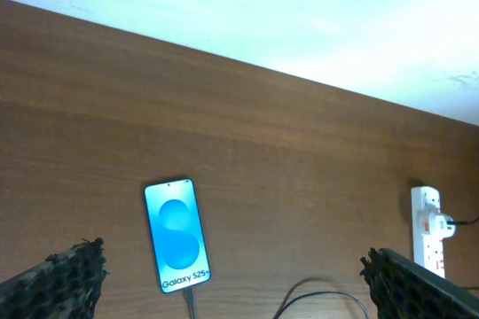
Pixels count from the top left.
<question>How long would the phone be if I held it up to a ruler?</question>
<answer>0.157 m</answer>
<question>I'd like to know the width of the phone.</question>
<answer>0.072 m</answer>
